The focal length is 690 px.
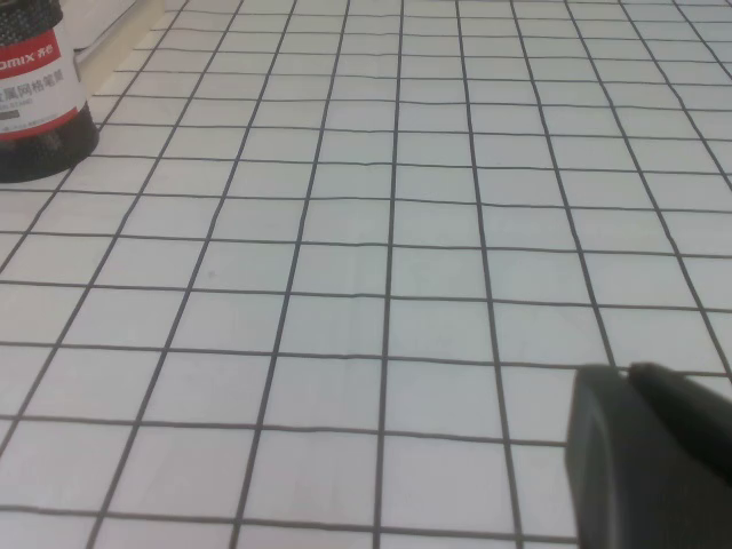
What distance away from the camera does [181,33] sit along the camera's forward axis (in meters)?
0.51

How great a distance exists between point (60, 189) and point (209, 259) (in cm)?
10.3

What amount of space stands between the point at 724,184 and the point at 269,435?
274 mm

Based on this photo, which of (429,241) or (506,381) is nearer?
(506,381)

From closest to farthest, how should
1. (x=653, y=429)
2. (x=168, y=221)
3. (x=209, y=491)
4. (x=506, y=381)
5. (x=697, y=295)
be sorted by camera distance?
(x=653, y=429)
(x=209, y=491)
(x=506, y=381)
(x=697, y=295)
(x=168, y=221)

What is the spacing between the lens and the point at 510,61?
0.48m

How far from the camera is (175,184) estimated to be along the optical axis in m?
0.37

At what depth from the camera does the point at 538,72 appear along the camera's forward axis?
462mm

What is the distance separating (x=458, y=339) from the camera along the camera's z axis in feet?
0.92

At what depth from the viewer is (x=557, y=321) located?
28.8cm

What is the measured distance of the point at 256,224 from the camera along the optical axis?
33.9 centimetres

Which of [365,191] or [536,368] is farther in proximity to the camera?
[365,191]

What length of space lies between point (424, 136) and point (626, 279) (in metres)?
0.15

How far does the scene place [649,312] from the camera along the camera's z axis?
0.957 ft

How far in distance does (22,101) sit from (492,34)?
32.5cm

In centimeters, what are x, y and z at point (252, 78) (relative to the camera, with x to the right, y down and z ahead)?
(-6.9, -13.5, 45.8)

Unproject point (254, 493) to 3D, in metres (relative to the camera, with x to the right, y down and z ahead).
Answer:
(-0.033, 0.069, 0.227)

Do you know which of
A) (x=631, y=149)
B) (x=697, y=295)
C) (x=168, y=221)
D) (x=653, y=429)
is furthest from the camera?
(x=631, y=149)

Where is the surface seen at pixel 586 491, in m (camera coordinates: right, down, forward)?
(0.036, 0.032, 0.108)

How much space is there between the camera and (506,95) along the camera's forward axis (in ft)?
1.44

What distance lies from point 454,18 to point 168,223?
12.10 inches

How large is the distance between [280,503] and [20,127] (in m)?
0.24
